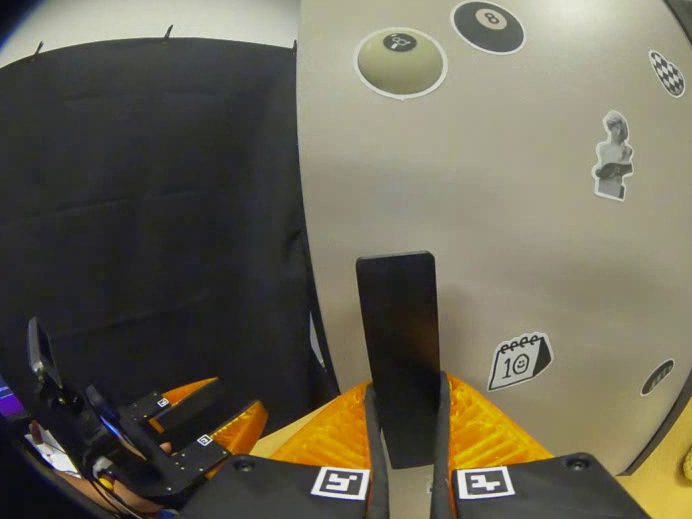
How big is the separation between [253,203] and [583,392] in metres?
0.595

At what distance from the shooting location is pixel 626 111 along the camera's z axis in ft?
0.391

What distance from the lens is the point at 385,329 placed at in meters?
0.117

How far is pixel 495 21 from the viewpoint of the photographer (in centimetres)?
11.9

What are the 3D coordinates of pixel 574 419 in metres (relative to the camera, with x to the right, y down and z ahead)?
(0.161, 0.141, 0.164)

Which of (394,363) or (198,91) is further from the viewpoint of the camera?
(198,91)

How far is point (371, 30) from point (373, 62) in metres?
0.024

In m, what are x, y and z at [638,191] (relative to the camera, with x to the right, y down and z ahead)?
(0.175, -0.047, 0.129)

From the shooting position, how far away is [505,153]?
0.438ft

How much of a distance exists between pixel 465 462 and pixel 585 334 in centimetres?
14.1

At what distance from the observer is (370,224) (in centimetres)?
14.1

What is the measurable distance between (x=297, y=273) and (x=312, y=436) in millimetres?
513

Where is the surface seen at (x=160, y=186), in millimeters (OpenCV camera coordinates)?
(-371, -152, 536)

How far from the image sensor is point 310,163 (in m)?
0.136

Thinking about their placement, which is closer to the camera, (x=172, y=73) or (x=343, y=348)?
(x=343, y=348)

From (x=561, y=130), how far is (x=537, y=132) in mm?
17

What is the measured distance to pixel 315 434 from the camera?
3.64 inches

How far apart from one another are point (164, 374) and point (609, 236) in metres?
0.757

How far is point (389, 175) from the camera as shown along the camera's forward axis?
0.138 meters

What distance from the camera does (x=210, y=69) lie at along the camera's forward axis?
540 mm

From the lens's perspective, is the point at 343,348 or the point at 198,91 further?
the point at 198,91
